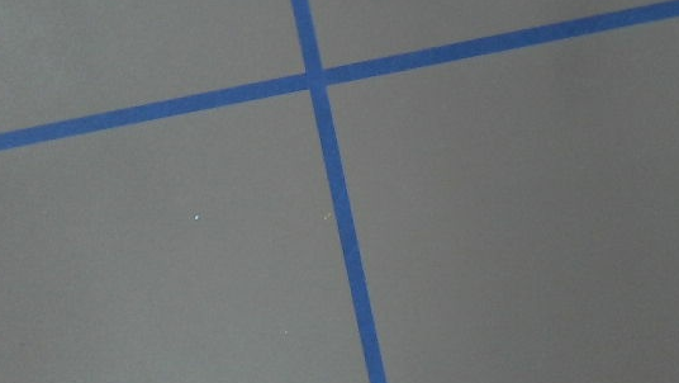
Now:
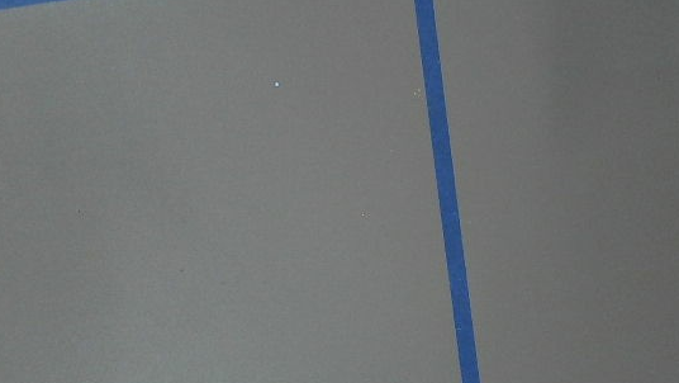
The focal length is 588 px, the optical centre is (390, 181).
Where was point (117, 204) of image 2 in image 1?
[56, 338]
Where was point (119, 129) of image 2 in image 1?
[54, 269]
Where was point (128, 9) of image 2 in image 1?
[55, 158]
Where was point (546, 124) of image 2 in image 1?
[448, 238]
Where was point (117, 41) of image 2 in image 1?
[47, 188]
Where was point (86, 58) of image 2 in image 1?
[20, 206]
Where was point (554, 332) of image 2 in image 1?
out of view
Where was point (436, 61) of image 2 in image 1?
[342, 187]
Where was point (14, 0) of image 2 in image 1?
out of view
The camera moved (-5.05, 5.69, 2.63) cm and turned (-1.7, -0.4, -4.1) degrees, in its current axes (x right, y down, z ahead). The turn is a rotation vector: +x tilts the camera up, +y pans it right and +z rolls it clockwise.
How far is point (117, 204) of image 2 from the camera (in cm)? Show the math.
Same point in image 1: (56, 338)
Lens distortion: small
With the camera's turn undone = (56, 338) rotated by (1.7, 0.4, 4.1) degrees = (54, 295)
Parallax in y = 295 - 204 = 91 px
Pixels from centre = 295 - 181 = 114 px
Depth = (focal length * move down - pixels from centre * move ahead) / parallax = (588 * 5.69 - 114 * 2.63) / 91 = (3345.72 - 299.82) / 91 = 3045.9 / 91 = 33.5 cm
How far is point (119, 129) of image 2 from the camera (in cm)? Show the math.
Same point in image 1: (54, 269)
Lens distortion: small
With the camera's turn undone = (54, 269) rotated by (1.7, 0.4, 4.1) degrees = (56, 227)
Parallax in y = 227 - 129 = 98 px
Pixels from centre = 227 - 181 = 46 px
Depth = (focal length * move down - pixels from centre * move ahead) / parallax = (588 * 5.69 - 46 * 2.63) / 98 = (3345.72 - 120.98) / 98 = 3224.74 / 98 = 32.9 cm
